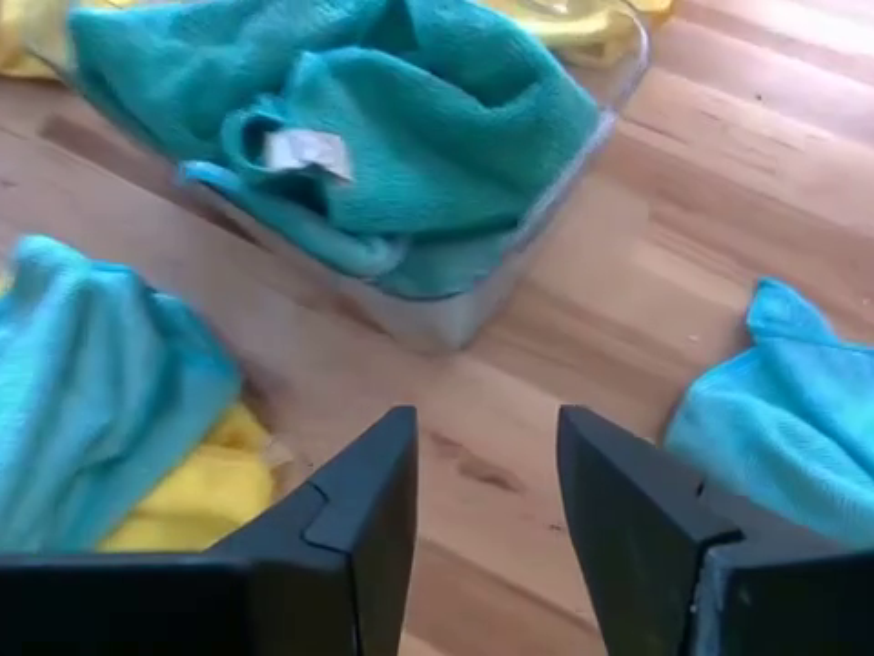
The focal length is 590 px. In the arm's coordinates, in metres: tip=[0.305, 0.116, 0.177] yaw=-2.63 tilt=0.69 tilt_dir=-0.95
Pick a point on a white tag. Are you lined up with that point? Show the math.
White tag: pixel (299, 155)
Spot straight below the gripper: (492, 490)
Gap right in the picture ≈ -0.072 m
Gap up in the picture ≈ 0.119 m
Picture right, in the arm's axes = (cos(yaw), sin(yaw)) = (cos(-2.63), sin(-2.63)) = (-0.872, -0.490)
Picture up, in the arm's axes = (-sin(yaw), cos(yaw)) = (0.490, -0.872)
Move = gap right · picture right + gap up · picture up = -0.072 · (-0.872, -0.490) + 0.119 · (0.490, -0.872) = (0.121, -0.068) m
New position = tip + move = (0.305, 0.116) + (0.121, -0.068) = (0.426, 0.048) m
Length of the move = √(0.121² + (-0.068)²) = 0.139 m
Lined up (within 0.02 m)? 0.139 ≥ 0.02, so no
